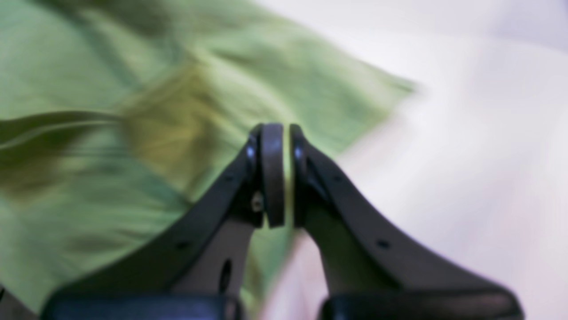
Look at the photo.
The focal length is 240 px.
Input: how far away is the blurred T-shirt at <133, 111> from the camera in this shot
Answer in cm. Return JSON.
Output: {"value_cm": 14.6}
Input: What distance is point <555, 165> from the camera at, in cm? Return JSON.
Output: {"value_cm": 21.9}
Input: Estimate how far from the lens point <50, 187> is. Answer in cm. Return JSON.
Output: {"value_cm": 14.2}
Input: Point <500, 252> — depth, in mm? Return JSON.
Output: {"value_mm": 207}
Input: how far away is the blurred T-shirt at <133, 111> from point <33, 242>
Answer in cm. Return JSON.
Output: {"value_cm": 8.6}
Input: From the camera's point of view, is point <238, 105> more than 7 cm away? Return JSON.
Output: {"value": true}
